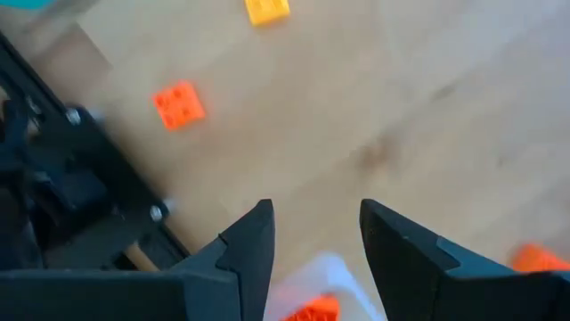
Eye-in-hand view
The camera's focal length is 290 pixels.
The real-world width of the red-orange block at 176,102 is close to 3.5 cm.
